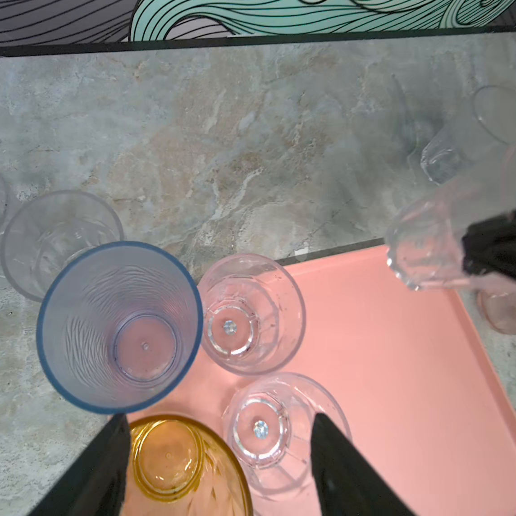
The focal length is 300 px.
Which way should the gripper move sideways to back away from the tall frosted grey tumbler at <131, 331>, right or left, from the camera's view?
Right
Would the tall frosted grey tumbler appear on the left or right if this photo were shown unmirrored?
Left
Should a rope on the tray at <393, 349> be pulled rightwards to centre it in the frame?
No
